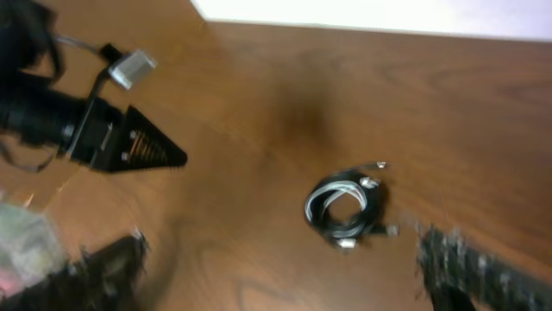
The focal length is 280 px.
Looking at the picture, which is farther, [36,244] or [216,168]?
[36,244]

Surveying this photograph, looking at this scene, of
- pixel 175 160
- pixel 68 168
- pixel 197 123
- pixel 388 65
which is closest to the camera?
pixel 175 160

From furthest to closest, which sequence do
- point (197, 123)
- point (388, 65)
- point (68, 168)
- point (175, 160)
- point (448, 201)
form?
point (68, 168), point (197, 123), point (388, 65), point (448, 201), point (175, 160)

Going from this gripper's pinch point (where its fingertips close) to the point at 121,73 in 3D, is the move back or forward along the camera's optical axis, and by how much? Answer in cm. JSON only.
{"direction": "forward", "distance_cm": 19.0}

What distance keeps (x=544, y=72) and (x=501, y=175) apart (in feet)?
0.569

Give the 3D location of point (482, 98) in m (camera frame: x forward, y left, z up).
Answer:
(0.416, -0.314, 0.084)

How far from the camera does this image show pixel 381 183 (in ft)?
1.385

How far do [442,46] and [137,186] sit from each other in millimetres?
709

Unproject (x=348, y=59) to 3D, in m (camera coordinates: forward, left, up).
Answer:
(0.572, -0.153, 0.194)

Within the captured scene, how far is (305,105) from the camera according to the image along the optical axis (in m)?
0.563

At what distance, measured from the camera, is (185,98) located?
2.522 feet

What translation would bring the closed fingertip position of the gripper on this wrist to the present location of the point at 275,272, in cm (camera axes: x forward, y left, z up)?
(33.4, -0.4, -14.7)

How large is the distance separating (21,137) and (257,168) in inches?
13.92

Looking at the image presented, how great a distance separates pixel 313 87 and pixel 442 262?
52.4 centimetres

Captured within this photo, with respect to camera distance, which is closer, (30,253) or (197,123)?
(197,123)

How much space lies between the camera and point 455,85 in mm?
445

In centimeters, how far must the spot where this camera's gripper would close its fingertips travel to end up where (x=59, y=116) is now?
26.4

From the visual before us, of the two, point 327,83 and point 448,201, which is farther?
point 327,83

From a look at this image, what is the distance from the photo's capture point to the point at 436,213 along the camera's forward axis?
0.371 m

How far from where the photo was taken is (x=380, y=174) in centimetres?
43.0

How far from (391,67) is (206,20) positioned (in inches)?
26.69

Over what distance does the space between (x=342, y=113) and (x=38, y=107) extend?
0.432 meters

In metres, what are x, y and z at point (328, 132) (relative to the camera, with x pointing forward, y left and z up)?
(0.509, -0.100, 0.039)

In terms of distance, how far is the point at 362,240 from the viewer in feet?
1.299

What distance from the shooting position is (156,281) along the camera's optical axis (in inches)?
20.47

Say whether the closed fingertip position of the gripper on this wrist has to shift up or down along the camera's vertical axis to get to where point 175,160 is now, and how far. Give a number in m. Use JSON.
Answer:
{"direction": "up", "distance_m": 0.028}

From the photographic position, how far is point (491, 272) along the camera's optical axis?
2.52 inches
